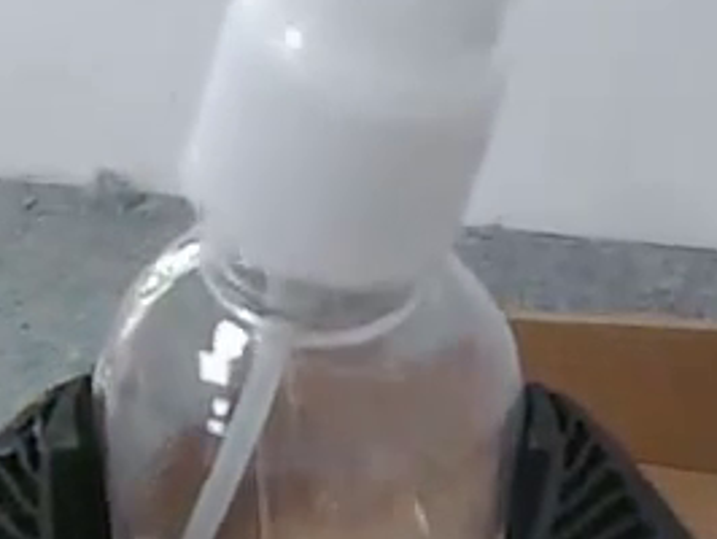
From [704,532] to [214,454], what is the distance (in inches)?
10.95

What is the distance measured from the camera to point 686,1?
47.0 cm

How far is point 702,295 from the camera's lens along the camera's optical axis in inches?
18.89

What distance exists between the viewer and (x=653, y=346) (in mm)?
369

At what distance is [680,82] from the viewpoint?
488 mm

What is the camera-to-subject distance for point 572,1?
491 millimetres

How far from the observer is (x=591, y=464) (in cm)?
12.1

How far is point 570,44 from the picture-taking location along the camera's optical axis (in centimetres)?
50.1

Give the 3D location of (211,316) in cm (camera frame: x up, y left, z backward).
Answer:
(-0.4, 1.3, -11.0)

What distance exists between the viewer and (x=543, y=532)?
0.365 feet

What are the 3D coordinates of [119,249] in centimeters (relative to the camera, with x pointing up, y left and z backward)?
(1.0, 11.6, -59.0)

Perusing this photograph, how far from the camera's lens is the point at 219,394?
0.11 m

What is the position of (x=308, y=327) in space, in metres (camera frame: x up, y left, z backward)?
(-0.005, 0.004, -0.108)
